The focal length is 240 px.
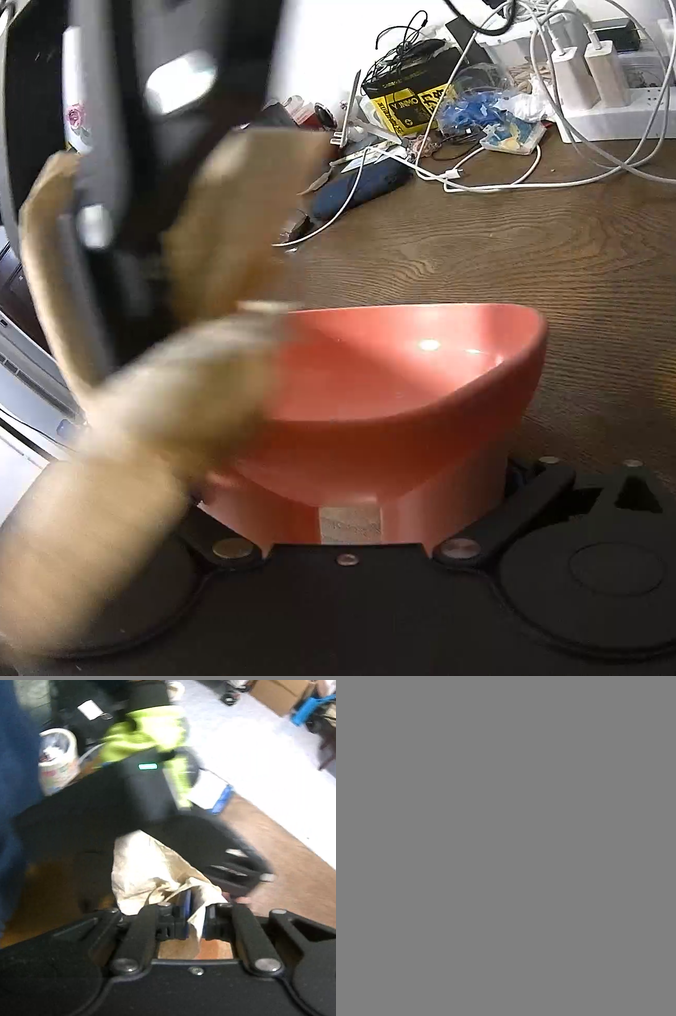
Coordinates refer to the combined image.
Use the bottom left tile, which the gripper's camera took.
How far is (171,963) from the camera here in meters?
0.062

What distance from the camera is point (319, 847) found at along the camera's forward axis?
1.396 metres

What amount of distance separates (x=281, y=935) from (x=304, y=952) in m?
0.018

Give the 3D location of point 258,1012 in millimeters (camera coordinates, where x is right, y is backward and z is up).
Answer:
(18, -40, -35)

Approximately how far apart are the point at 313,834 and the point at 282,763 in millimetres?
608

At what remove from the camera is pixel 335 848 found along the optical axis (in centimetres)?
143.9

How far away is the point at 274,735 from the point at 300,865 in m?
1.785

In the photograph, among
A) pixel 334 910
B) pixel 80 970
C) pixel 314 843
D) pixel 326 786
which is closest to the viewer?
pixel 80 970

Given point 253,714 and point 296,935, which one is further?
point 253,714

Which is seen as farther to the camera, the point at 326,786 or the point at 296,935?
the point at 326,786

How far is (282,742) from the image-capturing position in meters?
1.752

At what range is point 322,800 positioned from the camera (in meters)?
1.600

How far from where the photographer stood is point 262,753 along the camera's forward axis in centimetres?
161.0

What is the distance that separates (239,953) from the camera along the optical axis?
0.223 feet

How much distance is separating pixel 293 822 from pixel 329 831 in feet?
1.234

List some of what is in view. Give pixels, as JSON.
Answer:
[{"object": "crumpled beige paper towel", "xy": [147, 873]}]

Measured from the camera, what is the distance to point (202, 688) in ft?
5.870

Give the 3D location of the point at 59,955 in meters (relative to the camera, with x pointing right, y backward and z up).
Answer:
(-0.032, -0.060, -0.030)
